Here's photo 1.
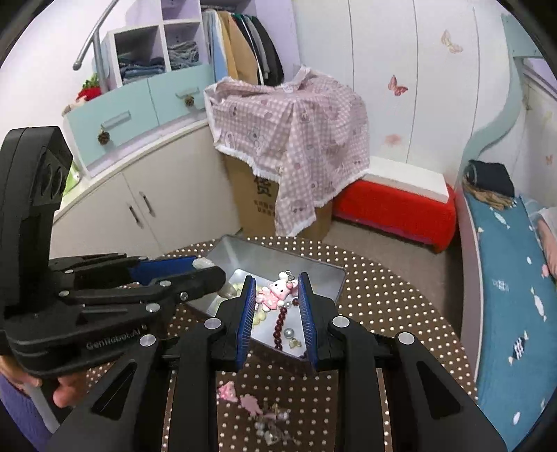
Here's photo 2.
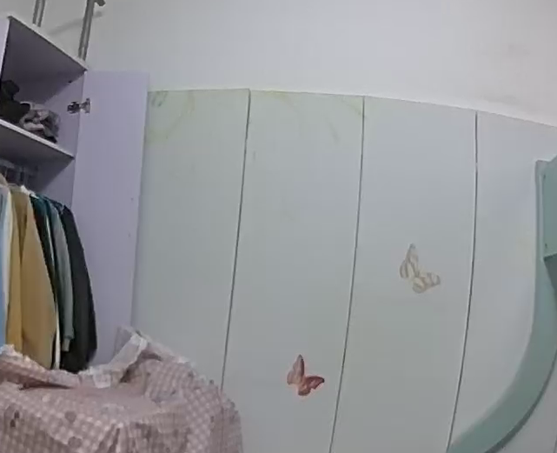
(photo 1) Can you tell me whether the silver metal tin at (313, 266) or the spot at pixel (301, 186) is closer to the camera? The silver metal tin at (313, 266)
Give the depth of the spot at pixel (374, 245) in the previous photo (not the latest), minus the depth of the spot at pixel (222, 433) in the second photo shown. -293 mm
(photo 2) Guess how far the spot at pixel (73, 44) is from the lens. 2072 mm
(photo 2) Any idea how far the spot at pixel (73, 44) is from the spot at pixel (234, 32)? 674 mm
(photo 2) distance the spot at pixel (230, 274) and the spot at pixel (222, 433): 556 mm
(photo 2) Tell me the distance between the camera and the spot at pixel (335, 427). 1702 mm
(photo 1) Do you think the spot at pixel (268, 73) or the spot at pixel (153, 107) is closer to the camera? The spot at pixel (153, 107)
